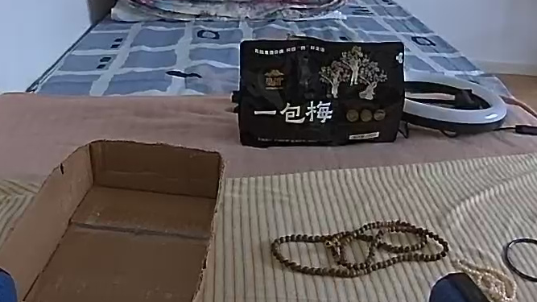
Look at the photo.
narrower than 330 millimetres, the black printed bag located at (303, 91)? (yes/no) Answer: Yes
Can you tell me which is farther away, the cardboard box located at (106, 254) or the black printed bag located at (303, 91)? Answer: It would be the black printed bag.
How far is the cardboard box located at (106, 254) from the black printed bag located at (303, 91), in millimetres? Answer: My estimate is 353 millimetres.
